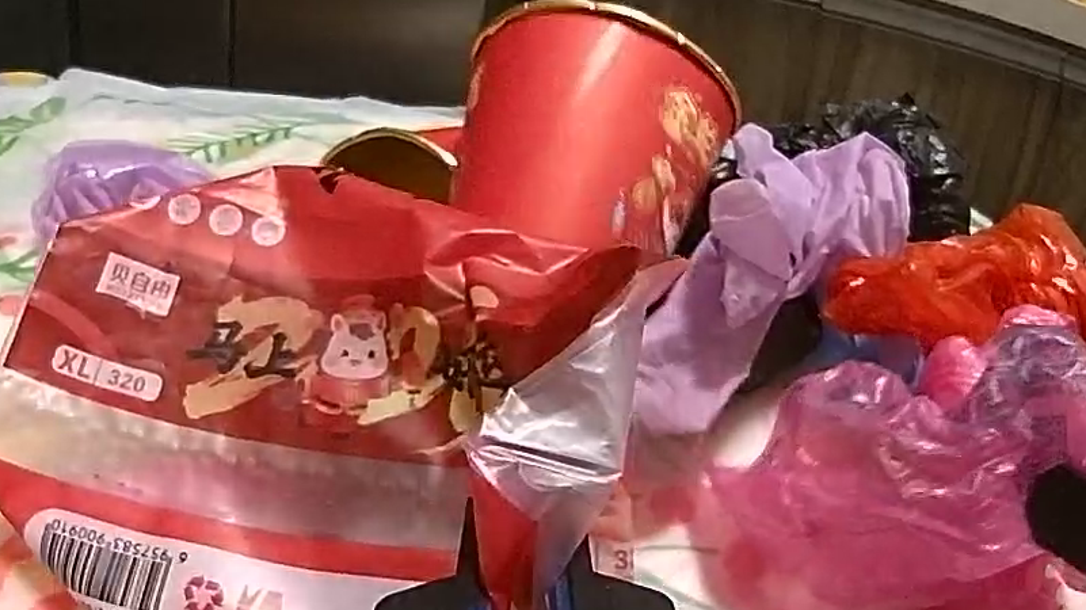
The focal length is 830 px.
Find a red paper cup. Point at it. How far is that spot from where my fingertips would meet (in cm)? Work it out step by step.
Where the fingertips would meet: at (522, 537), depth ≈ 13.1 cm
Red paper cup: at (589, 137), depth ≈ 19.8 cm
Ahead = object depth − fingertip depth = 19.8 − 13.1 = 6.7 cm
Right of the fingertips ≈ 1.6 cm
Down from the fingertips ≈ -8.0 cm
Distance = √(ahead² + right² + down²) = √(6.7² + 1.6² + (-8.0)²) = 10.6 cm
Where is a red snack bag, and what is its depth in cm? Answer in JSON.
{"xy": [263, 395], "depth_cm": 15.0}
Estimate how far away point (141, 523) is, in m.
0.14
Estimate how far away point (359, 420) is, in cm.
14.5
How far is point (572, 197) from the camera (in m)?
0.19
